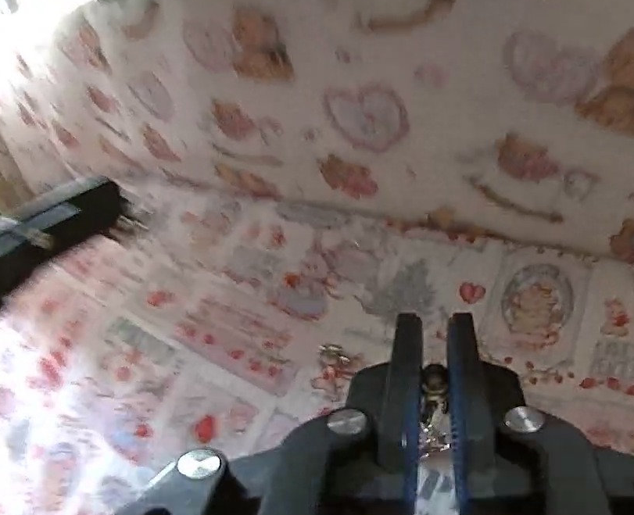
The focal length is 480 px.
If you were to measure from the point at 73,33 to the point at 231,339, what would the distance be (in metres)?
0.19

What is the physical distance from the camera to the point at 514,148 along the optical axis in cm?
14.8

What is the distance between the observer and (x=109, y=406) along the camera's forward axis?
8.30 inches

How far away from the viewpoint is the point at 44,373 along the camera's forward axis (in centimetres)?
24.7

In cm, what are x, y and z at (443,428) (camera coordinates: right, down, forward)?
(3.3, 4.8, 12.3)

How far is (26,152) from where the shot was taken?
1.417 ft

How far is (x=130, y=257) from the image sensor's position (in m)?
0.28

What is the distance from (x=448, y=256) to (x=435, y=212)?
20mm

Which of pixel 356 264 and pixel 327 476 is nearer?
pixel 327 476

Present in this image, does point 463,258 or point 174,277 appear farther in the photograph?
point 174,277

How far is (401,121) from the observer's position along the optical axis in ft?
0.55

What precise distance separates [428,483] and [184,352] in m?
0.12

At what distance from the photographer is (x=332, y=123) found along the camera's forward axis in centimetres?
18.5

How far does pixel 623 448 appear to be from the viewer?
0.12 m

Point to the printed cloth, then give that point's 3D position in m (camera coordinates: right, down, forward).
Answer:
[249, 323], at (-0.031, 0.030, 0.212)

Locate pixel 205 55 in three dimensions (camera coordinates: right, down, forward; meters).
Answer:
(-0.051, -0.083, 0.188)

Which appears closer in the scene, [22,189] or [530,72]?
[530,72]

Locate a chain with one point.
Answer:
(435, 409)

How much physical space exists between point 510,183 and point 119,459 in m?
0.20
